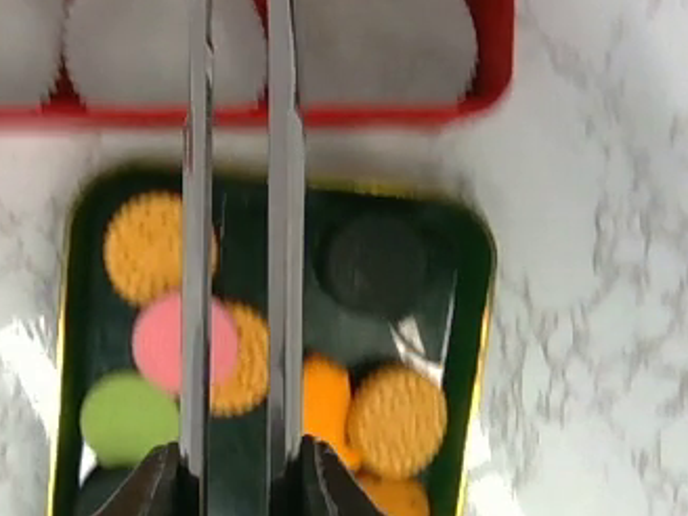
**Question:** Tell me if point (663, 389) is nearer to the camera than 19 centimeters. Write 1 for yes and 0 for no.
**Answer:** 0

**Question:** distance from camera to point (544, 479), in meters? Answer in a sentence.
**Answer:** Measured from the camera, point (544, 479) is 0.397 meters away.

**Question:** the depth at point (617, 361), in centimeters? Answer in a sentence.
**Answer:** Looking through the camera, point (617, 361) is about 40.0 centimeters away.

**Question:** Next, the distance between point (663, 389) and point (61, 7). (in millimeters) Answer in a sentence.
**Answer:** Measured in 3D, the distance from point (663, 389) to point (61, 7) is 317 millimeters.

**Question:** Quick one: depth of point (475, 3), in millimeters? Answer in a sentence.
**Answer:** The camera sees point (475, 3) at a depth of 351 millimeters.

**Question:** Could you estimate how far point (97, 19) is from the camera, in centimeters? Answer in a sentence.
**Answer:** From where the picture was taken, point (97, 19) is about 32.4 centimeters away.

